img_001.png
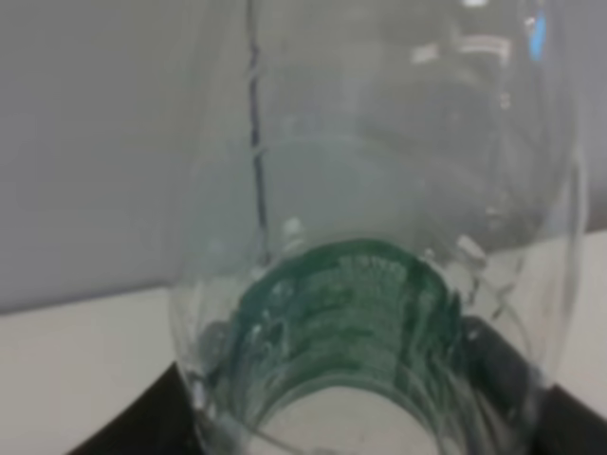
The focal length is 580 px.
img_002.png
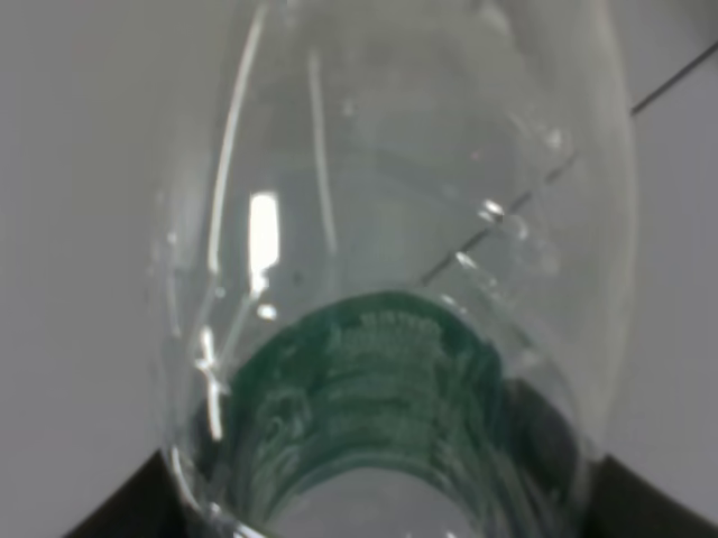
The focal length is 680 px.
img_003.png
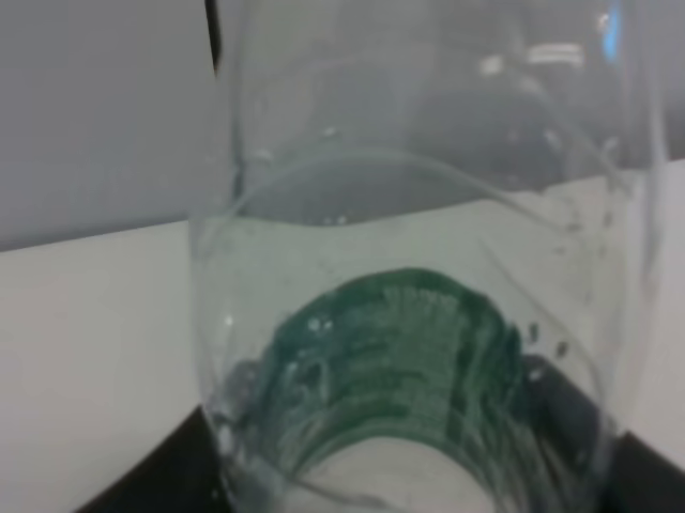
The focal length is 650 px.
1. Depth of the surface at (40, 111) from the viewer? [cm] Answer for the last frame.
27.4 cm
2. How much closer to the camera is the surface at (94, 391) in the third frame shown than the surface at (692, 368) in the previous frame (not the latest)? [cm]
19.5 cm
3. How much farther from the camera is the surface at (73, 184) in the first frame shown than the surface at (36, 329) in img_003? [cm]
5.9 cm
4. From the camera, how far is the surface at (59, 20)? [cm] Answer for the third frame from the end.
27.2 cm
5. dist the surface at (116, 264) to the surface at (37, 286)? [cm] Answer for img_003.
3.2 cm
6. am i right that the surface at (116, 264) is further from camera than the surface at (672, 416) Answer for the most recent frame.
yes
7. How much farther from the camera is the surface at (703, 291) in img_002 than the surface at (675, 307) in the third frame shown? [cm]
14.1 cm
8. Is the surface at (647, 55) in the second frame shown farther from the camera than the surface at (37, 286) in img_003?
yes
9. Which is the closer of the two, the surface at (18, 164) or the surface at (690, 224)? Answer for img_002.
the surface at (18, 164)
